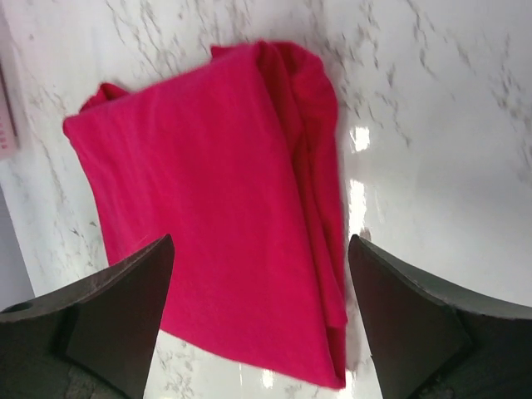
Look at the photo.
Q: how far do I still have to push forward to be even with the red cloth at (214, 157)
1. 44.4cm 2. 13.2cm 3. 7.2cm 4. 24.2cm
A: 3
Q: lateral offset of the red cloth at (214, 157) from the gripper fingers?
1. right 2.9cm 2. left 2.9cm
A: 2
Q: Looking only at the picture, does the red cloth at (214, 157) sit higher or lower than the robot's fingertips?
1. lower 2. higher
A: 2
